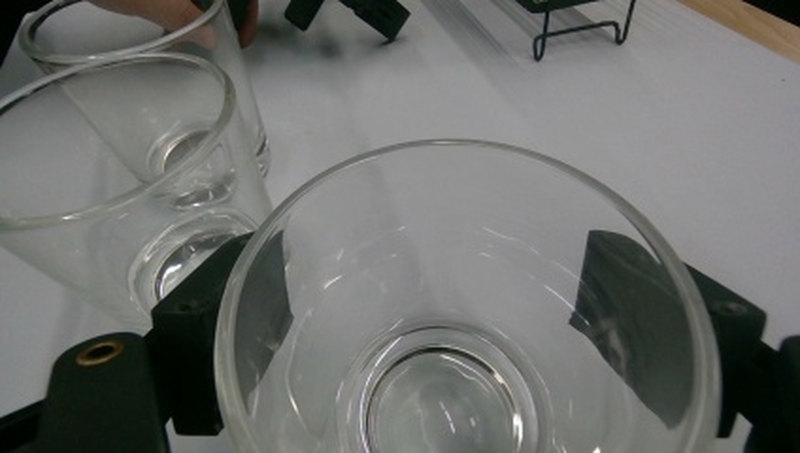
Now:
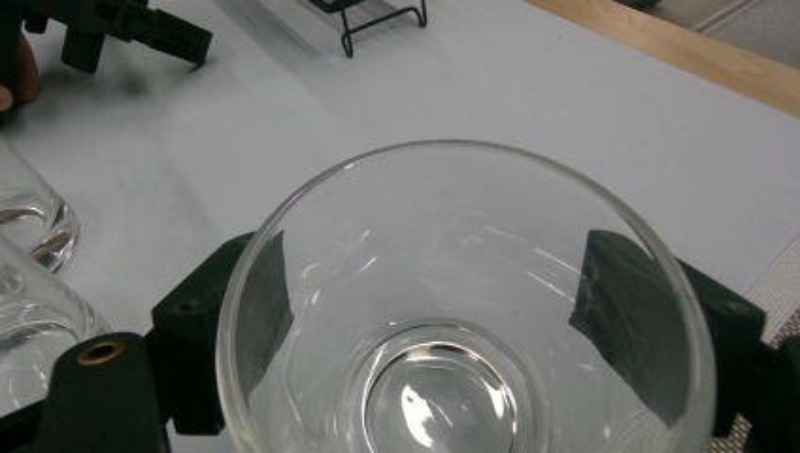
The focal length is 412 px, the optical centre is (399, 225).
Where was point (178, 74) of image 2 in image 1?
[370, 45]
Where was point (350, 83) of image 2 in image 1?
[533, 85]
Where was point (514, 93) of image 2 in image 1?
[716, 130]
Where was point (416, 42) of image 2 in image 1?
[607, 57]
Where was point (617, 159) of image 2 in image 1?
out of view
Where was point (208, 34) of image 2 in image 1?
[406, 13]
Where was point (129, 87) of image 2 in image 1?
[325, 49]
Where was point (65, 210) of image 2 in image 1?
[266, 144]
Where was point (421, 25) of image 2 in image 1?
[617, 42]
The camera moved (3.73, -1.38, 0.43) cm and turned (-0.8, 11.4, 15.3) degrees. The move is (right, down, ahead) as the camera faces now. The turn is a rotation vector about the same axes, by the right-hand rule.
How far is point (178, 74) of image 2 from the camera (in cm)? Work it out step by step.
Same point in image 1: (370, 45)
Lens distortion: small
Without the rotation = (370, 45) rotated by (0.8, -11.4, -15.3) degrees = (235, 56)
Parallax in x = 235 - 178 = 57 px
Pixels from centre = 235 - 399 = -164 px
Depth = (focal length * move right - pixels from centre * move ahead) / parallax = (412 * 3.73 - (-164) * 0.43) / 57 = (1536.76 - (-70.52)) / 57 = 1607.28 / 57 = 28.2 cm
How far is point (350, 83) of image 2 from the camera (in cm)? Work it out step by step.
Same point in image 1: (533, 85)
Lens distortion: small
Without the rotation = (533, 85) rotated by (0.8, -11.4, -15.3) degrees = (408, 65)
Parallax in x = 408 - 350 = 58 px
Pixels from centre = 408 - 399 = 9 px
Depth = (focal length * move right - pixels from centre * move ahead) / parallax = (412 * 3.73 - 9 * 0.43) / 58 = (1536.76 - 3.87) / 58 = 1532.89 / 58 = 26.4 cm
